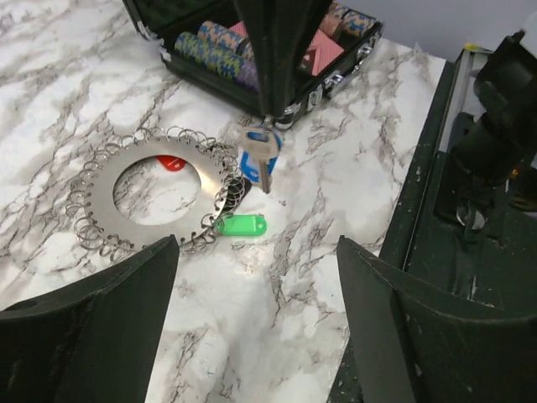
If the picture were flipped upside down, would the green key tag at (247, 224) be below the bare silver key at (258, 140)?
(1) yes
(2) no
(2)
If the camera rolled a full turn around its lens axis, which side of the image would the red key at (174, 164) be on, left or right?
(1) left
(2) right
(1)
If this photo were printed on clear film and viewed from the back, would the red key at (174, 164) be on the left or right of the bare silver key at (258, 140)?
(1) left
(2) right
(2)
If the photo is trimmed a little at a time from the top, which of the green key tag at (247, 224) or the bare silver key at (258, 140) gets cut off first?
(1) the green key tag
(2) the bare silver key
(2)
If a torch held at the camera lights two identical objects, which ends up lit more weakly, the red key at (174, 164) or the bare silver key at (258, 140)?
(1) the red key
(2) the bare silver key
(1)
